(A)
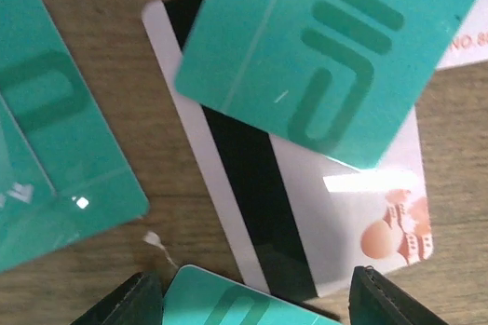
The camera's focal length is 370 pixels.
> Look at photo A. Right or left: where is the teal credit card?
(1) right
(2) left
(1) right
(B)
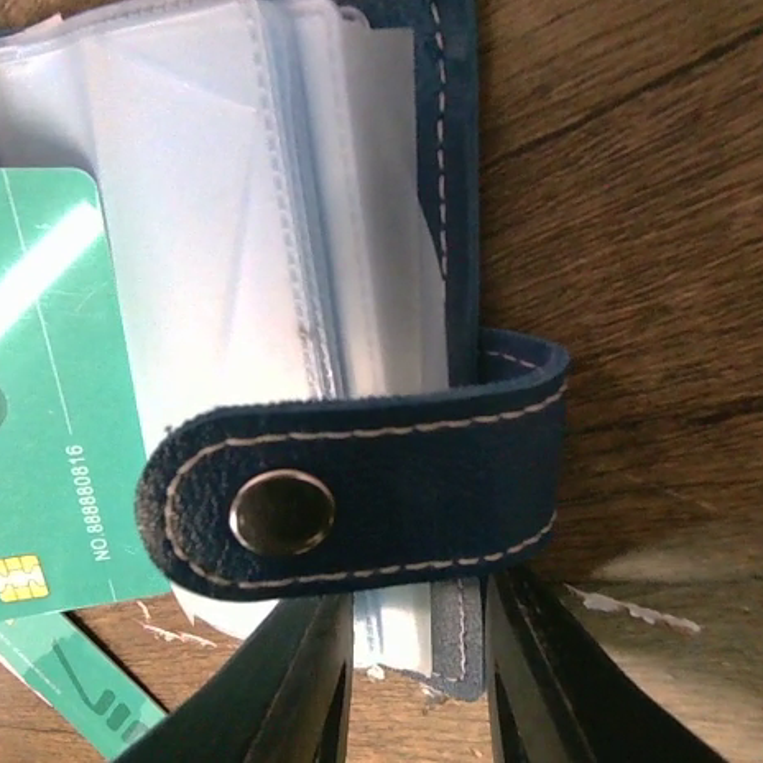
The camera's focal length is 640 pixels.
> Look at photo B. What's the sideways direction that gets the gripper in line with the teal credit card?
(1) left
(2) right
(1) left
